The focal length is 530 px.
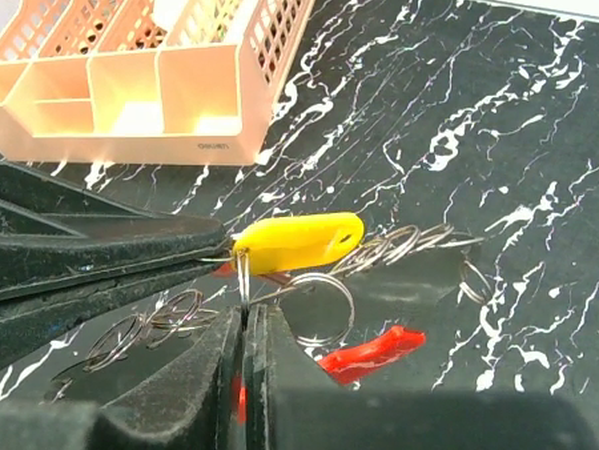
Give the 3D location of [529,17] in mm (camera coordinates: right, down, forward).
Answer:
(211, -190, 500)

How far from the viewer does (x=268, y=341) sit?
0.11 m

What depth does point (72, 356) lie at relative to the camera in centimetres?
42.4

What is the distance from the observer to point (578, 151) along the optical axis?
407mm

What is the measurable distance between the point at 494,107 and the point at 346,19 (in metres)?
0.21

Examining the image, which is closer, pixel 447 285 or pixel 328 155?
pixel 447 285

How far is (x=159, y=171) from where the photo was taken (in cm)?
52.1

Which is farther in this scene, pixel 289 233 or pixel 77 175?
pixel 77 175

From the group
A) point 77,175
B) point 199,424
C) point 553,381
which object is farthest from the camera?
point 77,175

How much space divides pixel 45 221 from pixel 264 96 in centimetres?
38.6

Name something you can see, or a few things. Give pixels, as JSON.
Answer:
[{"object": "red keyring", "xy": [374, 350]}]

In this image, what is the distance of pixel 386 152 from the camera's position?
0.46 meters

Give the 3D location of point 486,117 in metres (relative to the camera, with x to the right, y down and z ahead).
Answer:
(0.155, -0.089, 0.448)

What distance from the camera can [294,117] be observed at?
0.51 meters

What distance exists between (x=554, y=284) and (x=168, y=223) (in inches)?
11.63

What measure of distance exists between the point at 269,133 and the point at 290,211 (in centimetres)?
9.8

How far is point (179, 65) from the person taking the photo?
0.48 metres

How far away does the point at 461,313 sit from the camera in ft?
1.18
